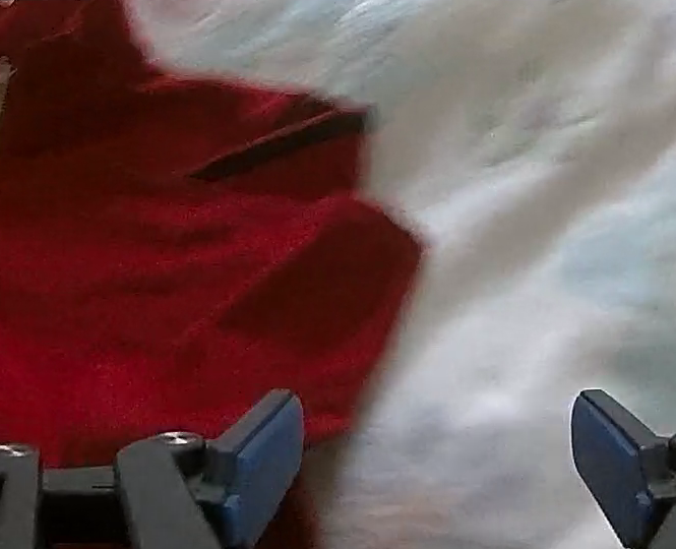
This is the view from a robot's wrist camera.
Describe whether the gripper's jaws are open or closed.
The gripper's jaws are open, with a wide gap between them.
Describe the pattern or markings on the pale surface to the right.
It has soft, blurry patches of white, beige and pale blue-green.
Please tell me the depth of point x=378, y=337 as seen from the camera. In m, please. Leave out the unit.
0.279
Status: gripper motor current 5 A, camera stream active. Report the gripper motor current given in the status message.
The gripper motor current is 5 A.
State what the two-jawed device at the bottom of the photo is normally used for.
gripping and picking up objects
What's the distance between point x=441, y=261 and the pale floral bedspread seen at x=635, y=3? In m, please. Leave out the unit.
0.235
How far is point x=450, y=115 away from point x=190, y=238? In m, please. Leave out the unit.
0.139
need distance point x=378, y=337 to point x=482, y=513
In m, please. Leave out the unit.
0.080
